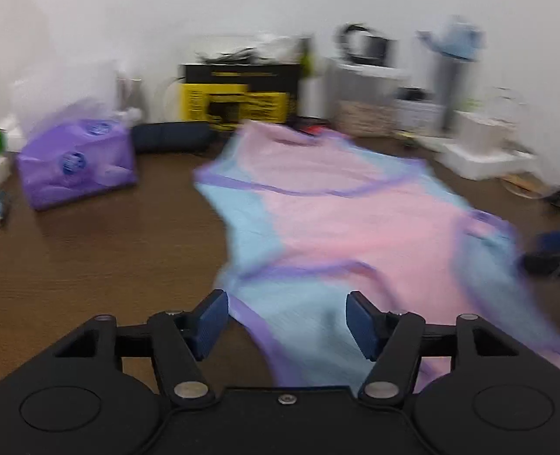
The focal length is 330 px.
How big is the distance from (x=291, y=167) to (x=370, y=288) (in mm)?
208

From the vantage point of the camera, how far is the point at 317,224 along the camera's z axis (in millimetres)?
301

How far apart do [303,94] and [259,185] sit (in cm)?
23.2

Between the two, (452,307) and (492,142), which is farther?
(492,142)

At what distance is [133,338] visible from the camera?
3.45 inches

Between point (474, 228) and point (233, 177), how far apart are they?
27.4 centimetres

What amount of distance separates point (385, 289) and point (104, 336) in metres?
0.202

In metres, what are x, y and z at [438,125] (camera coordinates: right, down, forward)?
(0.305, -0.195, 0.558)

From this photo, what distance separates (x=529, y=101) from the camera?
59.7 centimetres

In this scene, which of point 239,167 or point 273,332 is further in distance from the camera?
point 239,167

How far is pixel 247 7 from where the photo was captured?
17.62 inches

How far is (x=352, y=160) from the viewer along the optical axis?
425mm

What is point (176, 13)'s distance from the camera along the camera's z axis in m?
0.433

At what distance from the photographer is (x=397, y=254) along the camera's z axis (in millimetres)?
269

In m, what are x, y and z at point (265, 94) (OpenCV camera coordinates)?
(-0.022, -0.201, 0.467)

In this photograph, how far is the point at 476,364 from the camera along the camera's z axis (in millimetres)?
63

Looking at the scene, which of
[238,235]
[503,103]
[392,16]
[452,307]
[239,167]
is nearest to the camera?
[452,307]

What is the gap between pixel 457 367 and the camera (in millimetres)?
64

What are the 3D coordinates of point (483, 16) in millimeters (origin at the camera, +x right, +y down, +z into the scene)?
(421, -437, 476)

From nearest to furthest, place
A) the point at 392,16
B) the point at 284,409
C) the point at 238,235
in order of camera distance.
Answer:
the point at 284,409
the point at 238,235
the point at 392,16

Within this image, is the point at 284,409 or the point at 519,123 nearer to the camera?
the point at 284,409

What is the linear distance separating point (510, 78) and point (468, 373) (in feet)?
2.612

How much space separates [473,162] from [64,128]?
0.524m
